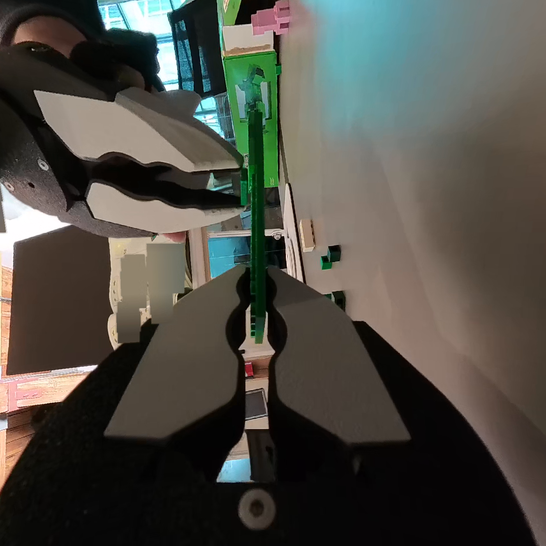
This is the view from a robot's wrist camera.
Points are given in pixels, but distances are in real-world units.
Euclidean the spot at (434, 322)–the spot at (294, 269): 390 millimeters.
Euclidean the spot at (162, 0)–the spot at (262, 25): 4860 millimeters.
Euclidean the spot at (396, 305)–the spot at (481, 360): 56 millimeters.
